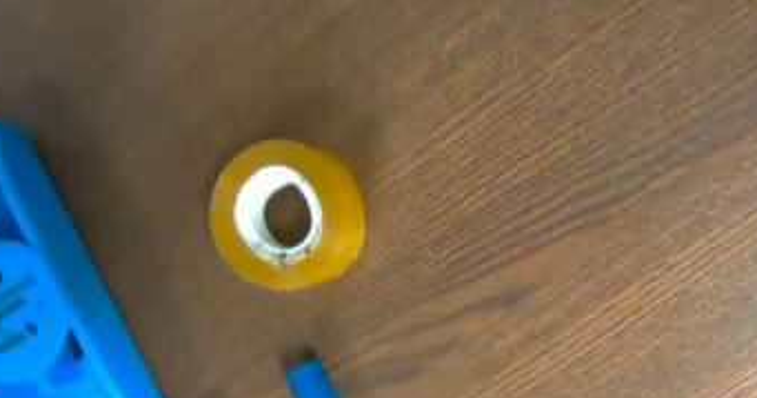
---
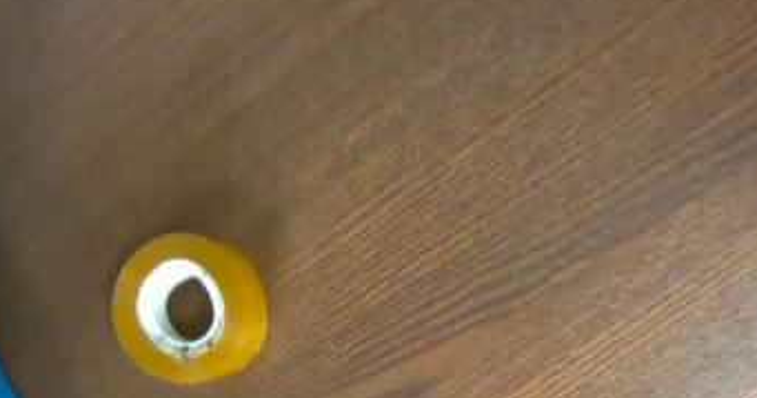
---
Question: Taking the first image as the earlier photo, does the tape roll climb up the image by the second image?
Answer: No

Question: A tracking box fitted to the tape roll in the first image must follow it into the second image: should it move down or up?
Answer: Down

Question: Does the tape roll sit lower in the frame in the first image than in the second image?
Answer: No

